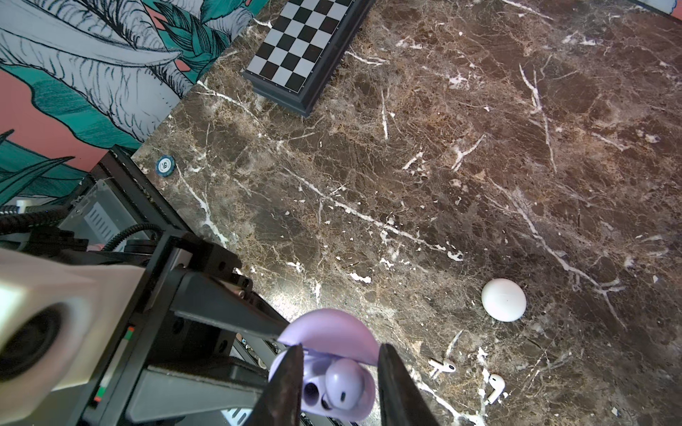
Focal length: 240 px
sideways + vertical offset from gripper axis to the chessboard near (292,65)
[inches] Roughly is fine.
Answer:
3 in left, 5 in up
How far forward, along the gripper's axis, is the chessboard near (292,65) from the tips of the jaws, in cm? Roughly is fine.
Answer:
roughly 40 cm
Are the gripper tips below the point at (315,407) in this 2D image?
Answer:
no
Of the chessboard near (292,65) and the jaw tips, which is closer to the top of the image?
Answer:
the chessboard near (292,65)
